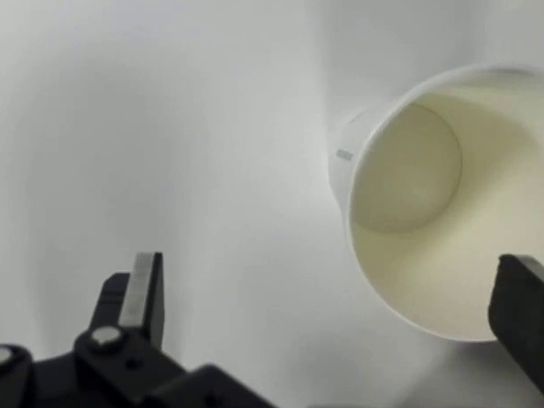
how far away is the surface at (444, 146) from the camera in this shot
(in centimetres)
28.1
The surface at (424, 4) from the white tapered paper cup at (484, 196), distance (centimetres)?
8.2
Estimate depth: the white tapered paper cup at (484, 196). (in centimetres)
26.6
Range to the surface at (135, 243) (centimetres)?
27.5
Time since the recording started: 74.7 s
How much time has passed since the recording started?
74.7 s have passed since the recording started.
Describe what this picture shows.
A close view of a white cup with its open mouth and cream-coloured inside visible on a pale surface, with dark gripper parts at the lower left and right edges.
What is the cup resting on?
The cup is resting on a plain white surface.
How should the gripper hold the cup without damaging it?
Close gently on its sides with light force, since the thin wall could crush or dent.
